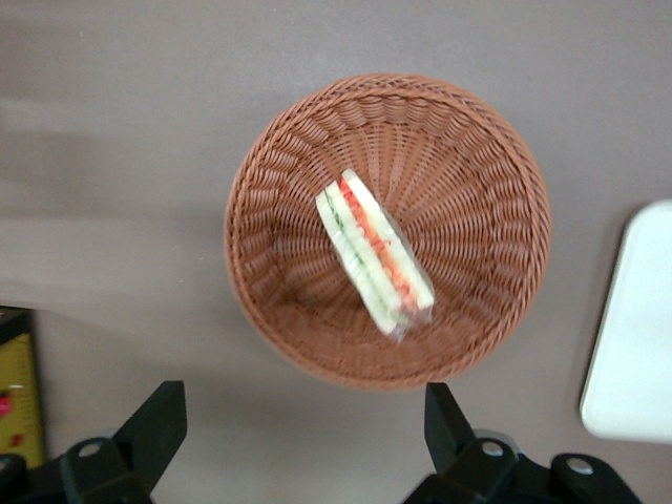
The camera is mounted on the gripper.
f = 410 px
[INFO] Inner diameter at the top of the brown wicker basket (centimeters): 27.3
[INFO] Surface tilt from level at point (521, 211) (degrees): 66
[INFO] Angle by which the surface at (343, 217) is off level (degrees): 46
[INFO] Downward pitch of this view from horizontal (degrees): 76
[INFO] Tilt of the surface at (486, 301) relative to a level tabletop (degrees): 59
